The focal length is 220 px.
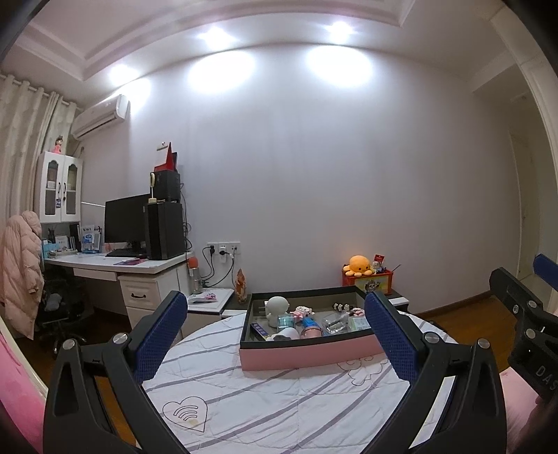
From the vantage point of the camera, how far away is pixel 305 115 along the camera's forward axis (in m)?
1.446

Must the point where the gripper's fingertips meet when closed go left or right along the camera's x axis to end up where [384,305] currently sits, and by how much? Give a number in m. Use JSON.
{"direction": "right", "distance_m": 0.051}

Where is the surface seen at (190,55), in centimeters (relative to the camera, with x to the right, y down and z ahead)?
(-77.8, -164.0, 140.0)

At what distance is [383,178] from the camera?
144.1 centimetres

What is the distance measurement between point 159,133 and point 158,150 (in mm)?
391

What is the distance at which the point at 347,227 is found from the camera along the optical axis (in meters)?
1.473

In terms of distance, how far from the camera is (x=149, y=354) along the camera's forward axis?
6.3 centimetres

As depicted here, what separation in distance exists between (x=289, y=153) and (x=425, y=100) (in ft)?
4.903

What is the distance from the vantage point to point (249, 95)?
4.783ft

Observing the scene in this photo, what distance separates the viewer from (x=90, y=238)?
1.542 metres

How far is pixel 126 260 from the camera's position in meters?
1.181

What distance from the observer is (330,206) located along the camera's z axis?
4.827 feet

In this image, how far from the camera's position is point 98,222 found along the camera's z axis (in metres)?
1.596

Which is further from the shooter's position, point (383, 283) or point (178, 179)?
point (178, 179)

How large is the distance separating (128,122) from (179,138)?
2.294 feet

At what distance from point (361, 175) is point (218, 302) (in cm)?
131.4

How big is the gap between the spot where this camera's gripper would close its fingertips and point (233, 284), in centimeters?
146.2

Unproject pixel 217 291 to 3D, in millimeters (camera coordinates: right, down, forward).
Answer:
(-398, 432, 1457)

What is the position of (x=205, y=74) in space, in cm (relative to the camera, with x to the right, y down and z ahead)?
(-60.4, -137.6, 146.2)

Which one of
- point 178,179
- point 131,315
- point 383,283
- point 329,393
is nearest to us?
point 329,393

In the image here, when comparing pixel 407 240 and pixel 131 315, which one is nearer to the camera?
pixel 131 315

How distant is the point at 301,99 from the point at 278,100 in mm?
179

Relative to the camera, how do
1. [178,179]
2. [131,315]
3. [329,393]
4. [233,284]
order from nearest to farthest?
1. [329,393]
2. [131,315]
3. [178,179]
4. [233,284]

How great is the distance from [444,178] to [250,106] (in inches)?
69.05

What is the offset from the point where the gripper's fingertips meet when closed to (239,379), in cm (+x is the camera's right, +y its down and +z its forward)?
(-5.3, 19.4, 13.8)

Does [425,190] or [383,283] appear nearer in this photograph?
[383,283]

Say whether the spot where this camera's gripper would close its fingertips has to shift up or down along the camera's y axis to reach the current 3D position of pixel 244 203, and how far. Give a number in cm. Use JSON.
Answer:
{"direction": "up", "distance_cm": 22.3}
